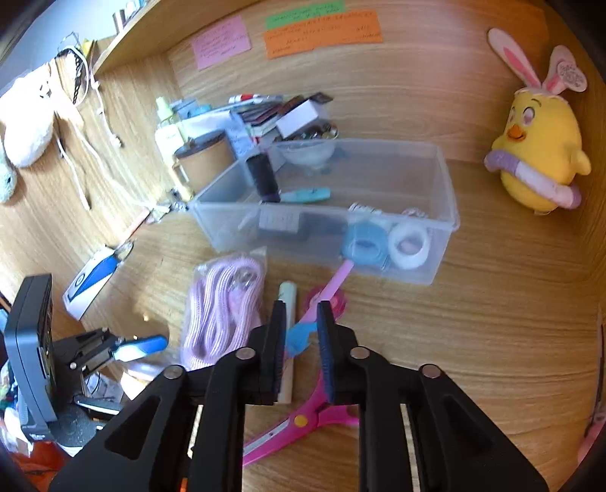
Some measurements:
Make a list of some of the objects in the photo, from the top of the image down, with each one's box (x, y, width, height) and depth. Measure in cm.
clear plastic bin: [190, 139, 269, 146]; 27.1 cm
black cylindrical bottle: [247, 153, 33, 49]; 23.4 cm
blue tape roll: [342, 221, 47, 47]; 18.3 cm
white tape roll: [388, 223, 43, 47]; 16.4 cm
purple rope bundle: [181, 256, 83, 115]; 19.9 cm
white glue stick: [277, 282, 20, 122]; 20.5 cm
pink scissors: [243, 373, 116, 93]; 13.0 cm

